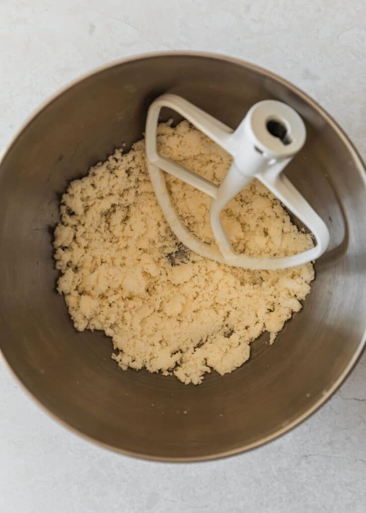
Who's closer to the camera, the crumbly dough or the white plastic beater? the white plastic beater
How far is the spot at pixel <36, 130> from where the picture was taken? 40.3 centimeters
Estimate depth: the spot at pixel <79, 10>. 45.9 centimeters
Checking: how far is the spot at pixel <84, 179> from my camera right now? 45.4 centimeters
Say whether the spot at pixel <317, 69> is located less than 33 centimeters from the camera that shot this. no
